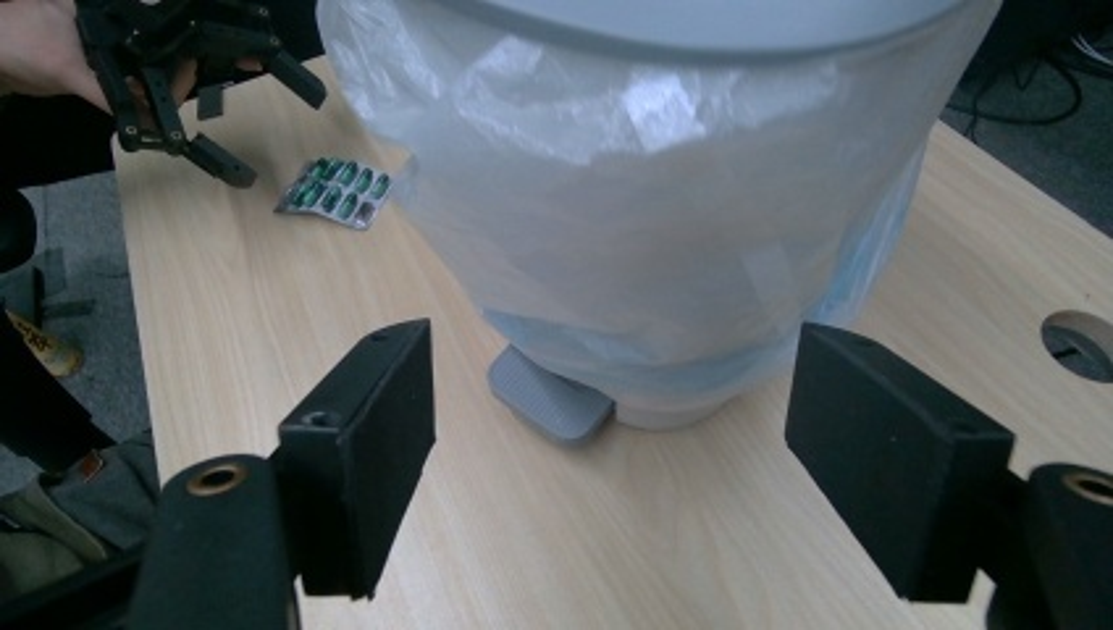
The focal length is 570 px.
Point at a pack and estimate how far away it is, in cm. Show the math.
Location: (334, 192)
Edges: (295, 181), (385, 201)
Apparent size = √((385 − 295)² + (201 − 181)²) = 92 px
Physical size ≈ 7.3 cm
Distance from the camera = focal length × physical size / apparent size = 570 × 7.3 / 92 = 45.2 cm
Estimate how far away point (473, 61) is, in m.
0.131
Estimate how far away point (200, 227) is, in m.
0.428
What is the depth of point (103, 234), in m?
1.266
